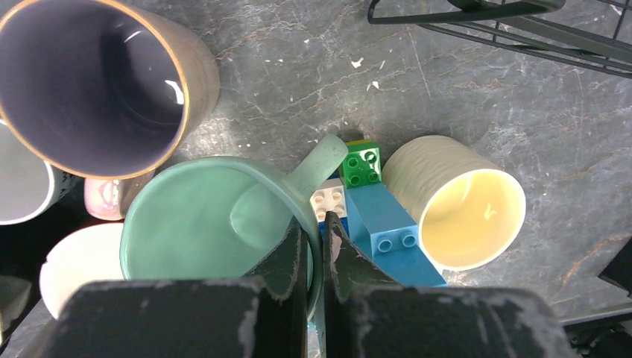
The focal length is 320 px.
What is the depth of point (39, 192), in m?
0.195
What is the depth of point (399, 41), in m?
0.274
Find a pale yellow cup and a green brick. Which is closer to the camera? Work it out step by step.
Pale yellow cup: pixel (461, 198), depth: about 31.8 cm
Green brick: pixel (361, 169), depth: about 26.8 cm
Compare the depths: 26.8 < 31.8
Answer: green brick
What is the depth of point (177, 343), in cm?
3.0
